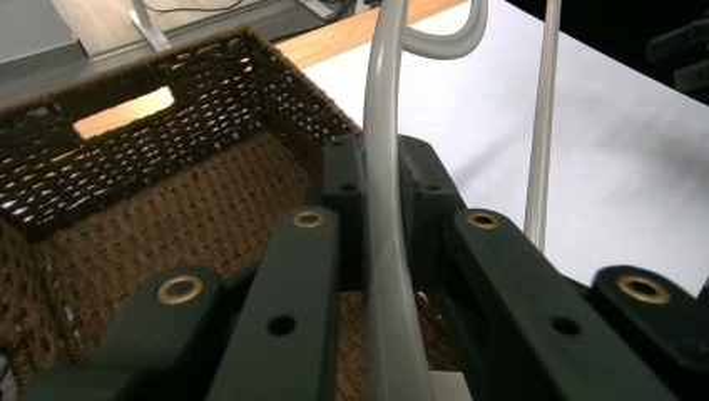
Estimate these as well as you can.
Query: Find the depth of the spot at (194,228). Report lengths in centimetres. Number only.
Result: 34.4
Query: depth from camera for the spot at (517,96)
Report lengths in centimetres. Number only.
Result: 51.1
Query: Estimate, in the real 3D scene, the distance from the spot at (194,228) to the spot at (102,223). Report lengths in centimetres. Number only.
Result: 8.6
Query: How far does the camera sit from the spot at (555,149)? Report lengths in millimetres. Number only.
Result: 453
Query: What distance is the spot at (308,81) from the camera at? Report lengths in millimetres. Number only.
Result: 302
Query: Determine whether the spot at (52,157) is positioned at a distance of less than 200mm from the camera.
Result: no
